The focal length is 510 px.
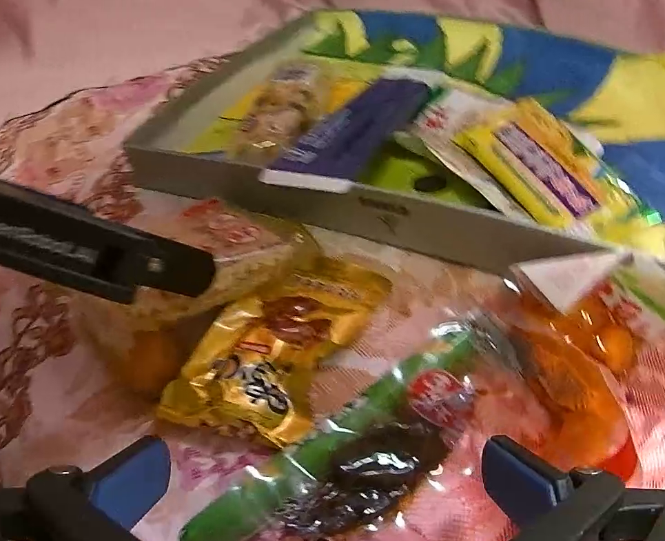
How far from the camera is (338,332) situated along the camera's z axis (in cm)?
21.4

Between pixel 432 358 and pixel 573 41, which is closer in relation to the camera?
pixel 432 358

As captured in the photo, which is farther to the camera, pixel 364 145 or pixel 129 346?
pixel 364 145

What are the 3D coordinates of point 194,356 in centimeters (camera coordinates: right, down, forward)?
(-5.7, 3.5, 20.5)

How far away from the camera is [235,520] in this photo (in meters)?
0.151

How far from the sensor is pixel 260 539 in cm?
15.3

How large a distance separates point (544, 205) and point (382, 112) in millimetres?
103

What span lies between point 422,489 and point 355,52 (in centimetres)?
36.7

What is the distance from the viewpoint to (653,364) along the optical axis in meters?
0.183

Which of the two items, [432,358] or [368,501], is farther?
[432,358]

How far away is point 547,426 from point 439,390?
0.044 meters

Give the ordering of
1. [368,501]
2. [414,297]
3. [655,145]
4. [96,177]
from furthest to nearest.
[96,177], [655,145], [414,297], [368,501]

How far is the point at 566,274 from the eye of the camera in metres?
0.180

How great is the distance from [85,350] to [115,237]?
0.112 m

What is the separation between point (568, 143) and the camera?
0.802 ft

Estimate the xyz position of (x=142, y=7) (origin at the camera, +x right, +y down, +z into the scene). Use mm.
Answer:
(-215, -307, 510)

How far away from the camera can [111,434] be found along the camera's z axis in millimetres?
194

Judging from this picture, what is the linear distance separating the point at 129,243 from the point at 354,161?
12.3 cm

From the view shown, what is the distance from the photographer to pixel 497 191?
0.800 feet

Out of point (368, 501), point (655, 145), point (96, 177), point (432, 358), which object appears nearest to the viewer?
point (368, 501)

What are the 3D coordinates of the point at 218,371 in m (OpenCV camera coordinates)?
(-0.045, 0.040, 0.199)

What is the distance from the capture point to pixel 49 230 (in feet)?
0.431

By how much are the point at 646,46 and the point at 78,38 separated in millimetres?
606
